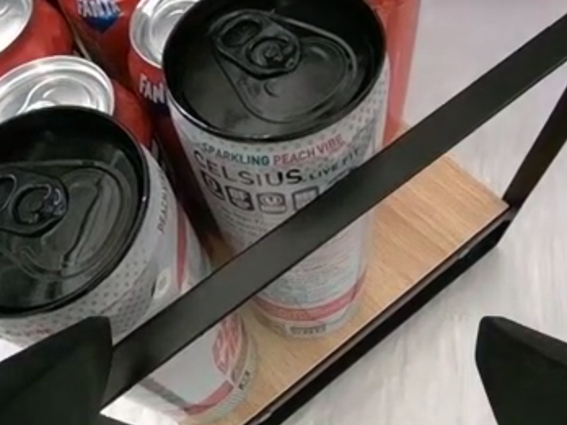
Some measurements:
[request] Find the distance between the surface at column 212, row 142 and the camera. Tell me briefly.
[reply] Maybe 124 mm.
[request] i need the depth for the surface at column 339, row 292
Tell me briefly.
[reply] It's about 207 mm away.
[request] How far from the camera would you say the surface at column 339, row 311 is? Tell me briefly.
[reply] About 225 mm from the camera.
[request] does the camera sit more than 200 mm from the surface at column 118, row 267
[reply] no
